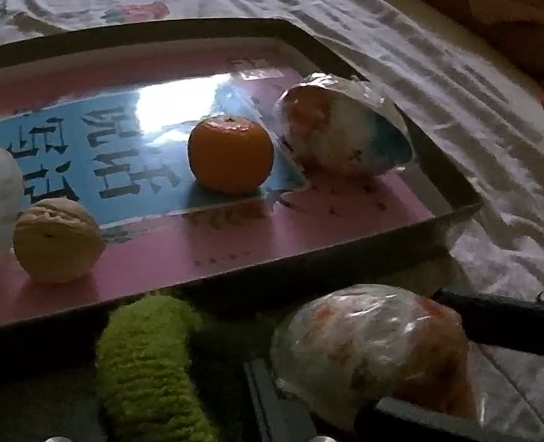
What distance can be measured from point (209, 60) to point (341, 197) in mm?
155

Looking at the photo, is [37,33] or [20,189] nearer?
[20,189]

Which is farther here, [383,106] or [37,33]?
[37,33]

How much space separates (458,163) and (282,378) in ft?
0.720

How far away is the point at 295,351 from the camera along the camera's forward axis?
0.119 m

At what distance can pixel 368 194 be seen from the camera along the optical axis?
21.3 centimetres

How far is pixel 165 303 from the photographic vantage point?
0.101 metres

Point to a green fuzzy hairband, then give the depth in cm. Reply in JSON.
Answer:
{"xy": [175, 393], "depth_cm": 8.0}

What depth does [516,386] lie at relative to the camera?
159mm

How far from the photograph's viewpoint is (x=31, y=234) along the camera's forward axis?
0.125 meters

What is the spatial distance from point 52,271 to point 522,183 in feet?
1.057

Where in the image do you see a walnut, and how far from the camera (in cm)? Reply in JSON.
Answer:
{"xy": [59, 242], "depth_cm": 12.8}

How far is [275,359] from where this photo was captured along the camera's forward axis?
0.403 feet

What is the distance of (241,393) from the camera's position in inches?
4.01

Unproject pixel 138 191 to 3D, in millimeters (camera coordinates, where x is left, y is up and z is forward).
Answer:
(62, 14, 181)

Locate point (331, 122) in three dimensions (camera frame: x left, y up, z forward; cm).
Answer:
(-2.9, 4.6, 18.8)

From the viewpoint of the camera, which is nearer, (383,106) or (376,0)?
(383,106)

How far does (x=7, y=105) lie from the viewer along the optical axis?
212mm

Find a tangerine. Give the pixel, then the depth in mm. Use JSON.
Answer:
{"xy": [231, 155], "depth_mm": 177}

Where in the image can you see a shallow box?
(451, 202)

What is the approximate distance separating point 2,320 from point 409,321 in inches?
5.55

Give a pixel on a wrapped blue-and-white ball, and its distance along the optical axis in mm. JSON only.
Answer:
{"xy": [343, 134], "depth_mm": 188}
